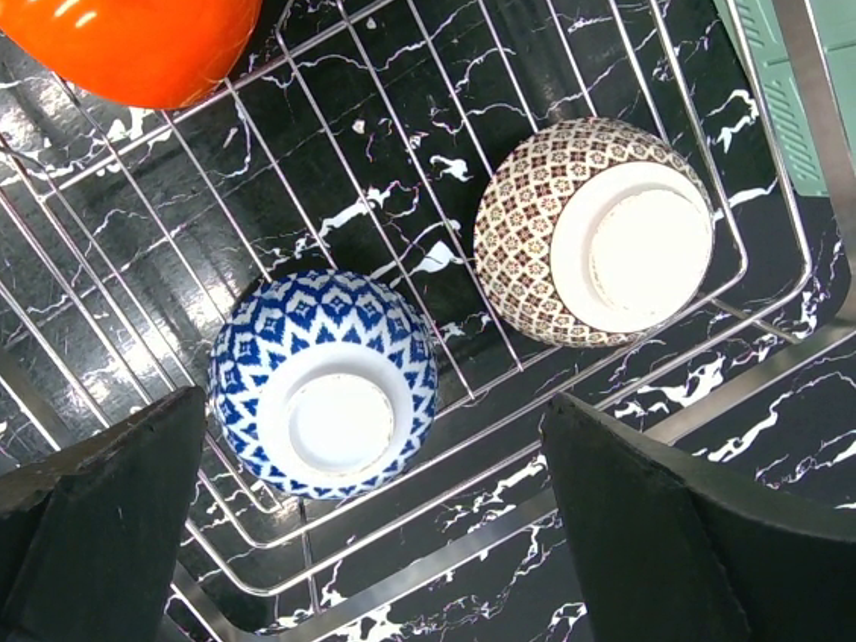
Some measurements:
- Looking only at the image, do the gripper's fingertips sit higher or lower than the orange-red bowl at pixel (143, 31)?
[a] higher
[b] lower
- b
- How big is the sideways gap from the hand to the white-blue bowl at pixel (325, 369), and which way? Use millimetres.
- 19 millimetres to the left
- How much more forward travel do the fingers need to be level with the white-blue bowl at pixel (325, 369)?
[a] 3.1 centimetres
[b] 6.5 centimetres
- b
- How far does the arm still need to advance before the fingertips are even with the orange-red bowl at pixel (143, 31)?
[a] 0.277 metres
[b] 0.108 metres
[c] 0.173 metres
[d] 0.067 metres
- b
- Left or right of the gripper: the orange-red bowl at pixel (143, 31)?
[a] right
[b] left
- b
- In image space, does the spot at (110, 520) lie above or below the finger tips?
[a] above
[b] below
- b
